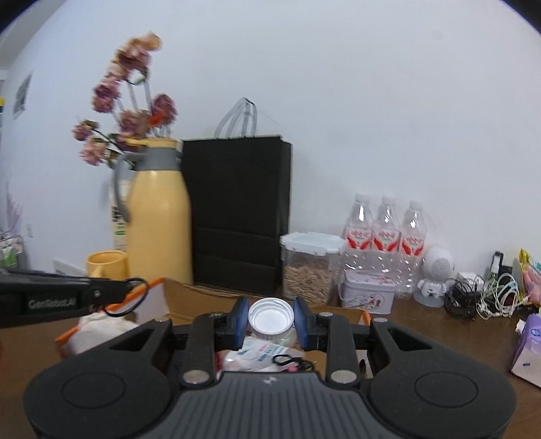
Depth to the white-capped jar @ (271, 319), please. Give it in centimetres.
13.2

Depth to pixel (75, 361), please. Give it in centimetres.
4.9

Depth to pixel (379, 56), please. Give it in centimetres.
45.1

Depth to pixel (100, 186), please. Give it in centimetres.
76.7

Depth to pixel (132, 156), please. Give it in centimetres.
38.5

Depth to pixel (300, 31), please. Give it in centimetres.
48.3

